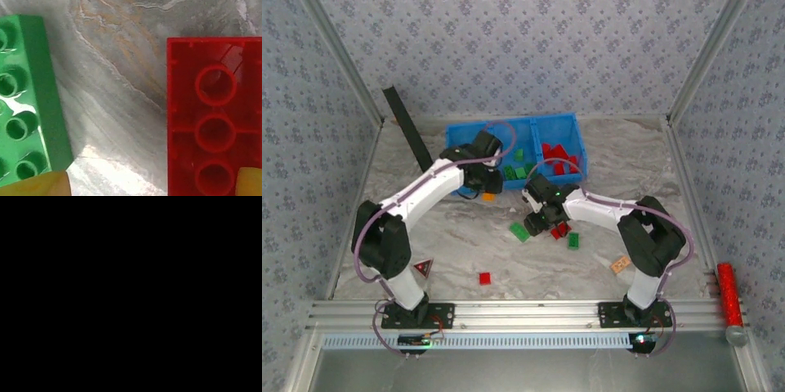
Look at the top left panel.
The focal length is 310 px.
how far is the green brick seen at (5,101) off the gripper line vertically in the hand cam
Up by 0.014 m
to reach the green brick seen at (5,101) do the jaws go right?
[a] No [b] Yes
[a] No
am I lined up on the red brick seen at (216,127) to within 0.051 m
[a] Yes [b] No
[a] Yes
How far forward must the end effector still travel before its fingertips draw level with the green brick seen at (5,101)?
0.025 m
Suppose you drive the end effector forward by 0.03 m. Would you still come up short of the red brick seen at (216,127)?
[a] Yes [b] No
[b] No
